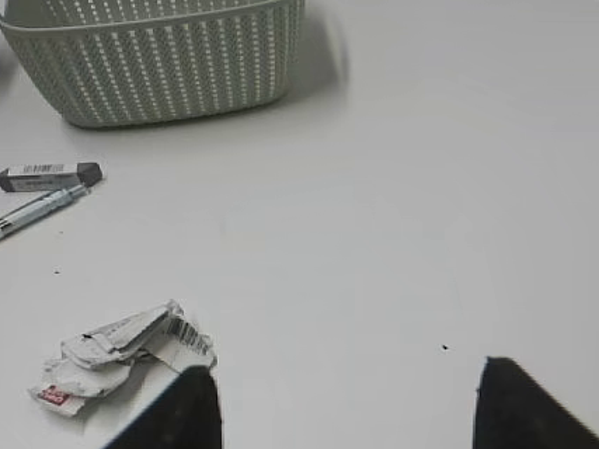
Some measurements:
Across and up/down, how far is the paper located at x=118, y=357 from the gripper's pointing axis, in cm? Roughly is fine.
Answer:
12 to the left, 12 down
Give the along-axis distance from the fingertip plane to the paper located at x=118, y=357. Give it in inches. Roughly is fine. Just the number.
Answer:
8
